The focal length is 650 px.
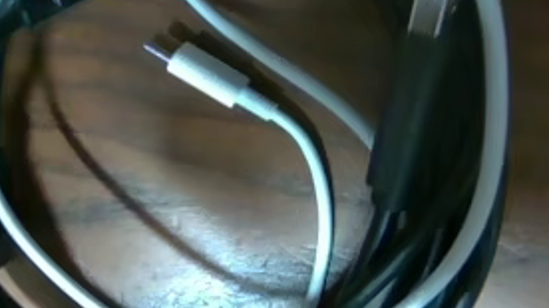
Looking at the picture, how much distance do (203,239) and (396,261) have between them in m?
0.05

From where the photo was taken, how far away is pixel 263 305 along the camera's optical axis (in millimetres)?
152

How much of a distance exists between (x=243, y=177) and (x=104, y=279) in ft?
0.15

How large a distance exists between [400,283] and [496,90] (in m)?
0.04

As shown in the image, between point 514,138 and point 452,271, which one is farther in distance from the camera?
point 514,138

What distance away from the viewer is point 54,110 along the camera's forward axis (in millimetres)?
157

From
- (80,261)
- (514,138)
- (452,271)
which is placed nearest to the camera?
(452,271)

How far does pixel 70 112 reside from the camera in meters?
0.16

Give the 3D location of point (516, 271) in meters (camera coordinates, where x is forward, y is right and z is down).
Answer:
(0.141, 0.047, 0.024)

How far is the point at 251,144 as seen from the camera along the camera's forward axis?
0.15m

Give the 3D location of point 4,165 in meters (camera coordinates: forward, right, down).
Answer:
(0.159, -0.070, 0.003)

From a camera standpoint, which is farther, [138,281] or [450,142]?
[138,281]

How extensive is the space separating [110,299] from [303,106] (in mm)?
68

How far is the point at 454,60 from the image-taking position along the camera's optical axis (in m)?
0.12

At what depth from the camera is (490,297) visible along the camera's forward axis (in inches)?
5.62

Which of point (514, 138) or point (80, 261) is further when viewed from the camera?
point (80, 261)

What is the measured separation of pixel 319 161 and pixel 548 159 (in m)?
0.04

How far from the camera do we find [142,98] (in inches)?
6.00

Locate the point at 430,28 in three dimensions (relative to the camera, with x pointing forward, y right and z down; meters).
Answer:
(0.108, 0.023, -0.019)

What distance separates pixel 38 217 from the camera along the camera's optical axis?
0.526ft

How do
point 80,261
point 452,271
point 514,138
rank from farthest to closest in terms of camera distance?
point 80,261, point 514,138, point 452,271

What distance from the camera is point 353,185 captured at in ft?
0.48

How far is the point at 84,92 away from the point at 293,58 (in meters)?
0.05
